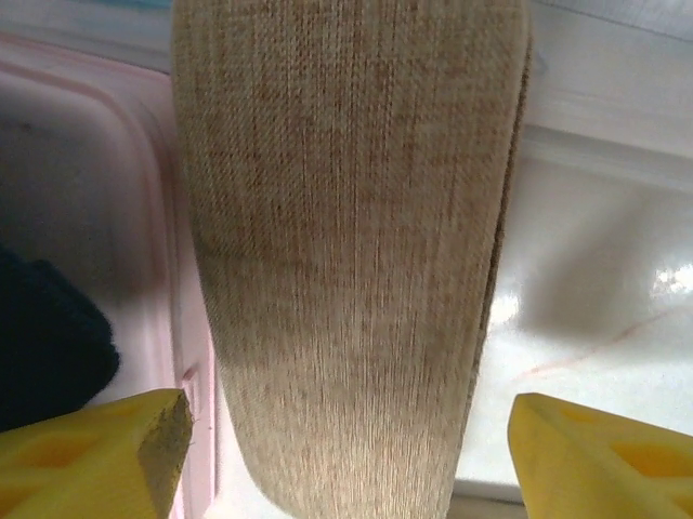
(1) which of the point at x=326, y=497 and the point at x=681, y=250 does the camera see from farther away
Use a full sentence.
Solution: Of the point at x=326, y=497 and the point at x=681, y=250, the camera is farther from the point at x=326, y=497.
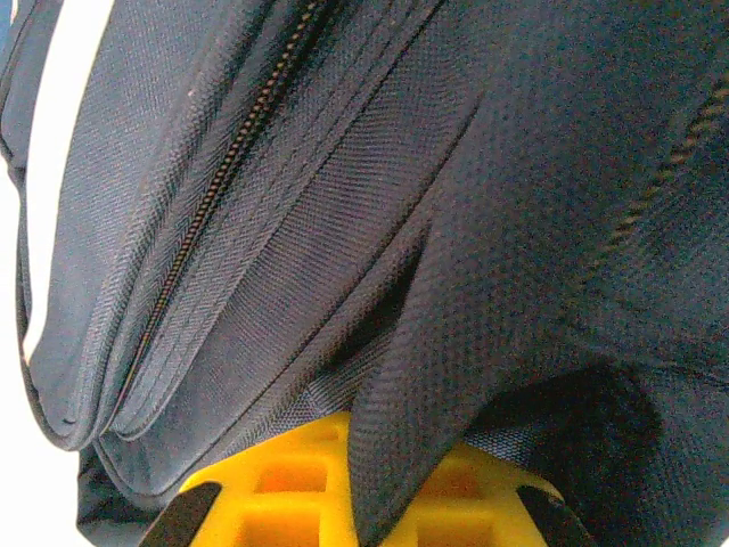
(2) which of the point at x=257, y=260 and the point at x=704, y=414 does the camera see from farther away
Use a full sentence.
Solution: Of the point at x=257, y=260 and the point at x=704, y=414, the camera is farther from the point at x=257, y=260.
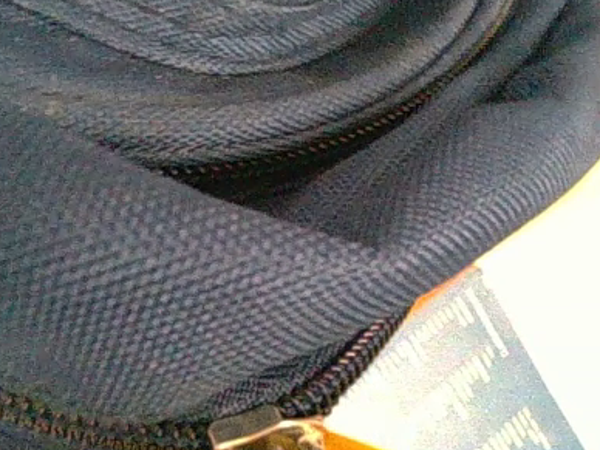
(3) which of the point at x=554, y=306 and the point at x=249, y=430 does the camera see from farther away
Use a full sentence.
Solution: Of the point at x=554, y=306 and the point at x=249, y=430, the camera is farther from the point at x=554, y=306.
